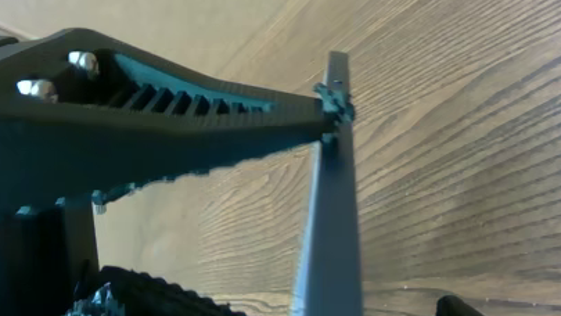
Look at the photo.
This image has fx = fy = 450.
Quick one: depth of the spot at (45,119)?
0.075m

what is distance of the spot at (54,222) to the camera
0.128m

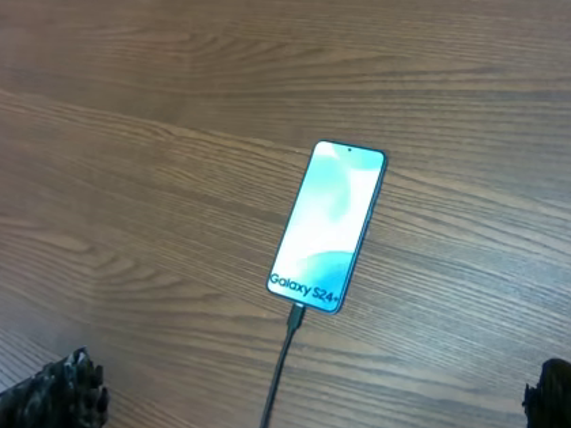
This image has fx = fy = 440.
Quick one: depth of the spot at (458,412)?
0.334m

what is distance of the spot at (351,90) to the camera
0.455m

